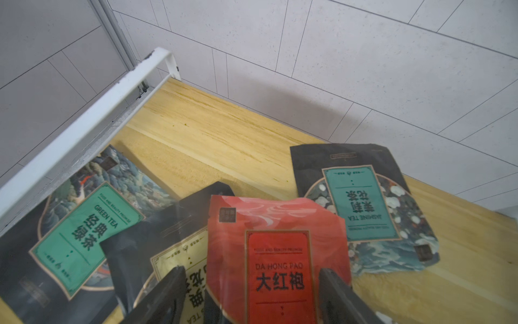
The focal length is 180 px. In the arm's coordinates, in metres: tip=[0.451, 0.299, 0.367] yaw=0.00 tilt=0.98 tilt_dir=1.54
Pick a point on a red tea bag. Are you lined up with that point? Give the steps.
Red tea bag: at (272, 267)
Going straight down, the gripper lands at: (251, 275)
Error right in the image ≈ 0.009 m
Error up in the image ≈ 0.002 m
Image right, in the arm's axes = (cos(yaw), sin(yaw)) = (cos(0.00), sin(0.00)) = (1.000, 0.000)
Image up, in the arm's axes = (-sin(yaw), cos(yaw)) = (0.000, 1.000)
Move = error right · image right + error up · image up = 0.009 · (1.000, 0.000) + 0.002 · (0.000, 1.000) = (0.009, 0.002) m
Goal = tip + move = (0.451, 0.299) + (0.009, 0.002) = (0.460, 0.301) m
Distance to move = √(0.009² + 0.002²) = 0.009 m
Lined up (within 0.02 m)? 0.009 < 0.02, so yes
